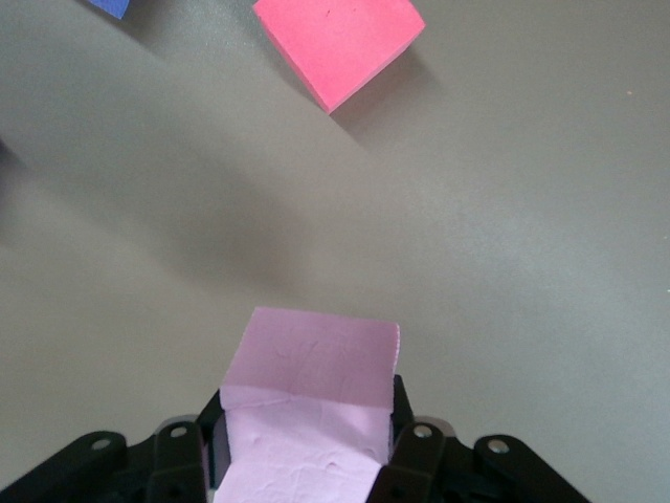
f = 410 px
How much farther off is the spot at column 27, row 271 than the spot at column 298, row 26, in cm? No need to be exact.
10
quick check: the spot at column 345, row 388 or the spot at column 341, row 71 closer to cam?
spot at column 345, row 388
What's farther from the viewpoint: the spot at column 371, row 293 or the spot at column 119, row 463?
spot at column 371, row 293
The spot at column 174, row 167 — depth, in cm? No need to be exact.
27
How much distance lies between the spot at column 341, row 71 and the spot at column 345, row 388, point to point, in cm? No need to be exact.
15
